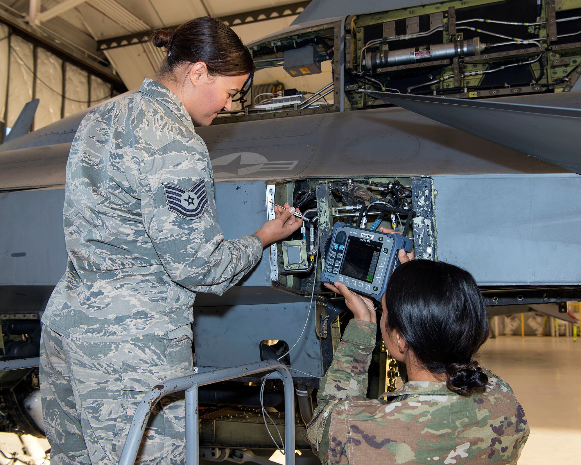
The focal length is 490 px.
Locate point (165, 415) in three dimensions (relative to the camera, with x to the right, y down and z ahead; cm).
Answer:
(-40, 59, 158)

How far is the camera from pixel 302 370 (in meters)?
2.71

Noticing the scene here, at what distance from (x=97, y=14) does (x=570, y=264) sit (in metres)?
12.1

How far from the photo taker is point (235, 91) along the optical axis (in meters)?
1.71

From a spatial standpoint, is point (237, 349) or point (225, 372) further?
point (237, 349)

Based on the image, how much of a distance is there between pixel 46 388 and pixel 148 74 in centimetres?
1162

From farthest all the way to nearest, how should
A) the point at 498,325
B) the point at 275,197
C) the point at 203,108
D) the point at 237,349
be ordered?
1. the point at 498,325
2. the point at 237,349
3. the point at 275,197
4. the point at 203,108

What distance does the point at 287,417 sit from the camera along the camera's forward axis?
210 cm

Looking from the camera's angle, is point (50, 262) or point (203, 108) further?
point (50, 262)

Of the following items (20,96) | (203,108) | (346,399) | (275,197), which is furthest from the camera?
(20,96)

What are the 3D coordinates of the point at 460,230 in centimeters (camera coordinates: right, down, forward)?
(70, -1, 202)

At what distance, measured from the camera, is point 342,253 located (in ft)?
6.52

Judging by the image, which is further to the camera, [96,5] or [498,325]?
[498,325]

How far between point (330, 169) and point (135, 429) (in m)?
1.47

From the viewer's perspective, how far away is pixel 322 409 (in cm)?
143

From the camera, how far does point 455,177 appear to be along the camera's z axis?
203 cm

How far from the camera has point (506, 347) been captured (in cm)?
1137

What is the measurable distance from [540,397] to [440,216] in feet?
19.3

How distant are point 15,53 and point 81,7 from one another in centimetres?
201

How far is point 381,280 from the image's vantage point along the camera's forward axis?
183 cm

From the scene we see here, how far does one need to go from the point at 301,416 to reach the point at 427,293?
2.21 meters

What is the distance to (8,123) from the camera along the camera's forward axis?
9.96m

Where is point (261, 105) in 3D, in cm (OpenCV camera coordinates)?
(-22, -95, 367)
